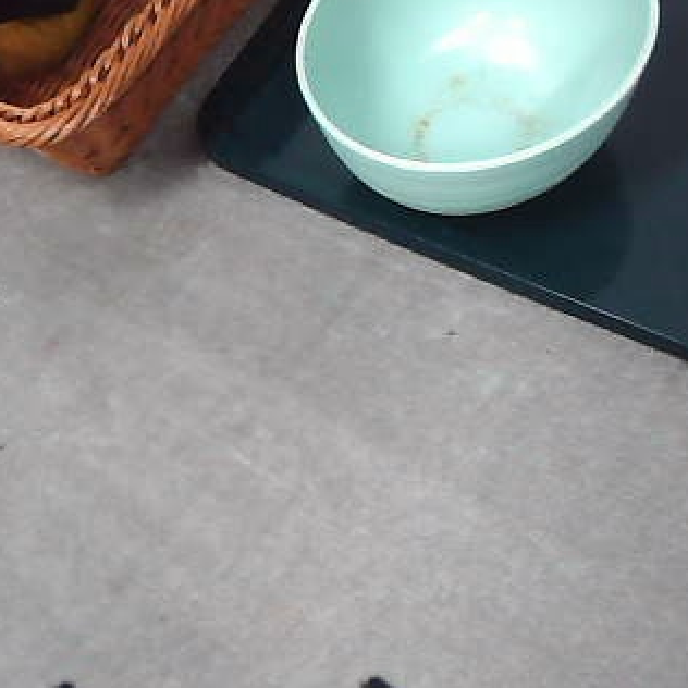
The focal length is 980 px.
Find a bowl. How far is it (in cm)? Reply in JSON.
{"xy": [462, 79], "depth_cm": 39.2}
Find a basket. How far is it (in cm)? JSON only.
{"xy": [166, 11], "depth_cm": 37.9}
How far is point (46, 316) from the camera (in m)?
0.41
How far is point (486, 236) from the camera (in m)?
0.37
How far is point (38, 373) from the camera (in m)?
0.40
